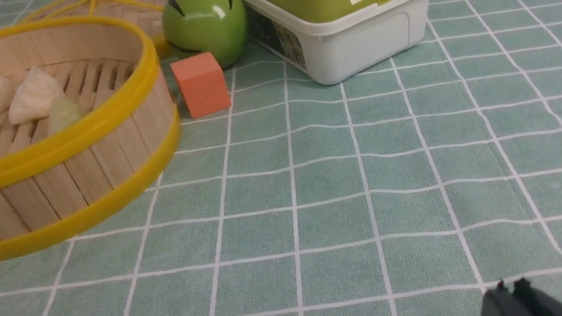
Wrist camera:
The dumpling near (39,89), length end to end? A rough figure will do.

0.05 m

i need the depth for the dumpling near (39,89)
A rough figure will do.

0.39 m

